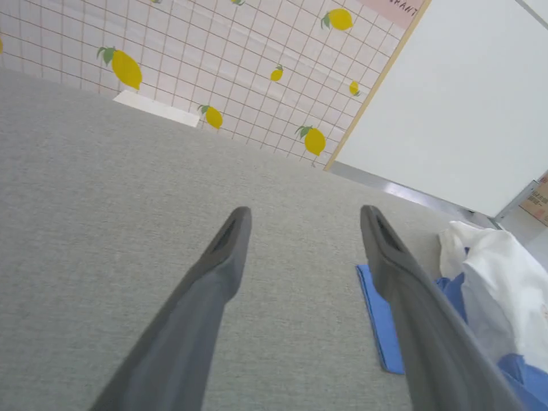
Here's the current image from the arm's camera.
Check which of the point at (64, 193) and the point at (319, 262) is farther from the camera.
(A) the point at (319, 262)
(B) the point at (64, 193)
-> (A) the point at (319, 262)
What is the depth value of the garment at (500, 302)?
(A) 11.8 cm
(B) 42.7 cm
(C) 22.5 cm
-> (C) 22.5 cm
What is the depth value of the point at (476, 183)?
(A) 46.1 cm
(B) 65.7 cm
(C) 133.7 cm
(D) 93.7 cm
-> (C) 133.7 cm
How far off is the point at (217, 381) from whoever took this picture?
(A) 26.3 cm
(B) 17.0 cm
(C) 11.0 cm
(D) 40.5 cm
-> (B) 17.0 cm
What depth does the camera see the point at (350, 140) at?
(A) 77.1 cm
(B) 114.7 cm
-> (B) 114.7 cm
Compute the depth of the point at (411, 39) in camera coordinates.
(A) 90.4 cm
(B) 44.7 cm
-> (A) 90.4 cm
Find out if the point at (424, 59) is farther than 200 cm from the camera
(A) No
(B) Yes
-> (A) No
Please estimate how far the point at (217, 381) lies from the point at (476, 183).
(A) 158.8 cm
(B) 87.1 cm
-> (A) 158.8 cm
